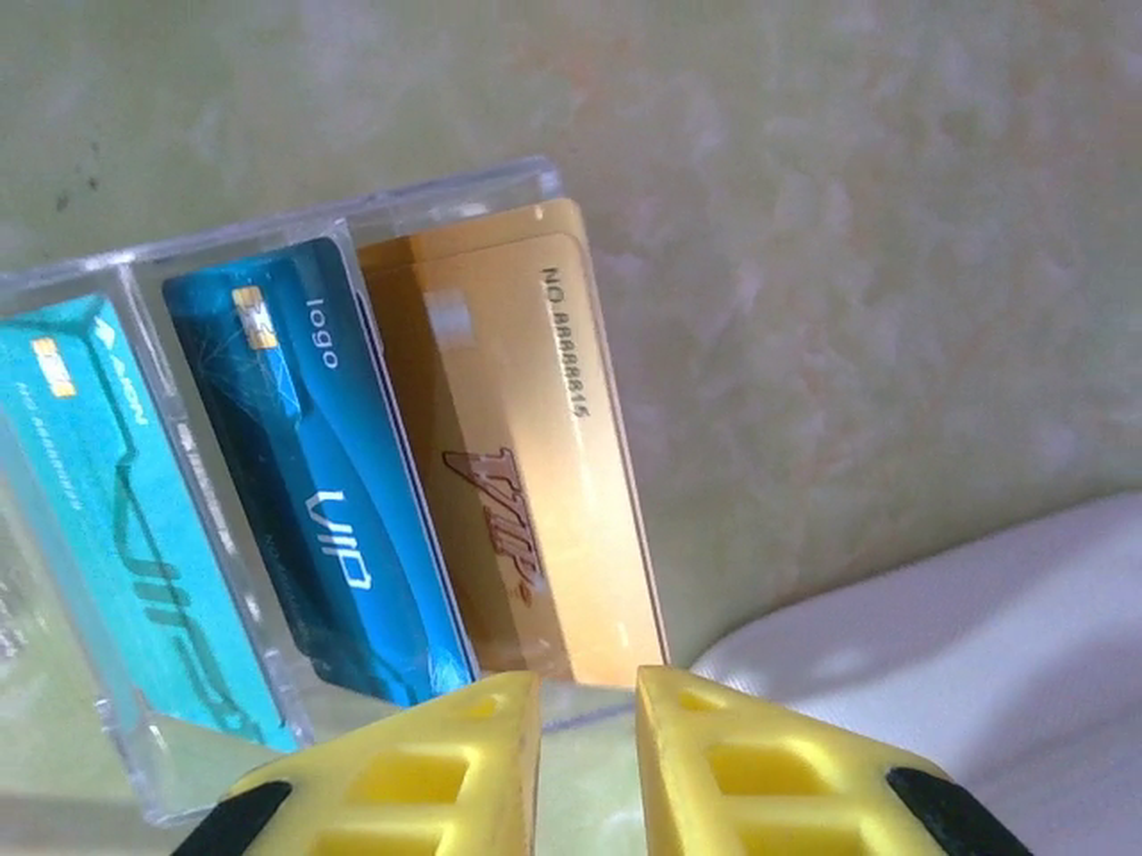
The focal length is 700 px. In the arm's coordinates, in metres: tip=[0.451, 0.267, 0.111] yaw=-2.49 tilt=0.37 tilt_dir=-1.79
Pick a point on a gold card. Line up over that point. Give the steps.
Gold card: pixel (520, 464)
Going straight down, the gripper lands at: (522, 580)
Gap right in the image: about 0.000 m
Gap up in the image: about 0.023 m
Image right, in the arm's axes = (cos(yaw), sin(yaw)) = (cos(-2.49), sin(-2.49)) = (-0.795, -0.606)
Image up, in the arm's axes = (-sin(yaw), cos(yaw)) = (0.606, -0.795)
Move = gap right * image right + gap up * image up = 0.000 * (-0.795, -0.606) + 0.023 * (0.606, -0.795) = (0.014, -0.018) m
New position = tip + move = (0.451, 0.267) + (0.014, -0.018) = (0.465, 0.249) m
Distance to move = sqrt(0.014^2 + (-0.018)^2) = 0.023 m
Lined up before moving (within 0.02 m)? 0.023 >= 0.02, so no
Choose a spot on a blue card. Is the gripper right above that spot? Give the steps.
Blue card: pixel (323, 484)
Going straight down, the gripper lands at: (522, 580)
Gap right in the image: about -0.035 m
Gap up in the image: about 0.020 m
Image right, in the arm's axes = (cos(yaw), sin(yaw)) = (cos(-2.49), sin(-2.49)) = (-0.795, -0.606)
Image up, in the arm's axes = (-sin(yaw), cos(yaw)) = (0.606, -0.795)
Move = gap right * image right + gap up * image up = -0.035 * (-0.795, -0.606) + 0.020 * (0.606, -0.795) = (0.040, 0.005) m
New position = tip + move = (0.451, 0.267) + (0.040, 0.005) = (0.491, 0.272) m
Distance to move = sqrt(0.040^2 + 0.005^2) = 0.040 m
Lined up (within 0.02 m)? 0.040 >= 0.02, so no
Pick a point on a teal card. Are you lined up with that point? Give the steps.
Teal card: pixel (107, 518)
Going straight down, the gripper lands at: (522, 580)
Gap right in the image: about -0.077 m
Gap up in the image: about 0.012 m
Image right, in the arm's axes = (cos(yaw), sin(yaw)) = (cos(-2.49), sin(-2.49)) = (-0.795, -0.606)
Image up, in the arm's axes = (-sin(yaw), cos(yaw)) = (0.606, -0.795)
Move = gap right * image right + gap up * image up = -0.077 * (-0.795, -0.606) + 0.012 * (0.606, -0.795) = (0.068, 0.037) m
New position = tip + move = (0.451, 0.267) + (0.068, 0.037) = (0.519, 0.304) m
Distance to move = sqrt(0.068^2 + 0.037^2) = 0.077 m
Lined up (within 0.02 m)? 0.077 >= 0.02, so no
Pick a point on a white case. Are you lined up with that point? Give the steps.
White case: pixel (964, 678)
Going straight down, the gripper lands at: (522, 580)
Gap right in the image: about 0.109 m
Gap up in the image: about -0.042 m
Image right, in the arm's axes = (cos(yaw), sin(yaw)) = (cos(-2.49), sin(-2.49)) = (-0.795, -0.606)
Image up, in the arm's axes = (-sin(yaw), cos(yaw)) = (0.606, -0.795)
Move = gap right * image right + gap up * image up = 0.109 * (-0.795, -0.606) + (-0.042) * (0.606, -0.795) = (-0.112, -0.033) m
New position = tip + move = (0.451, 0.267) + (-0.112, -0.033) = (0.339, 0.234) m
Distance to move = sqrt((-0.112)^2 + (-0.033)^2) = 0.117 m
Lined up (within 0.02 m)? 0.117 >= 0.02, so no
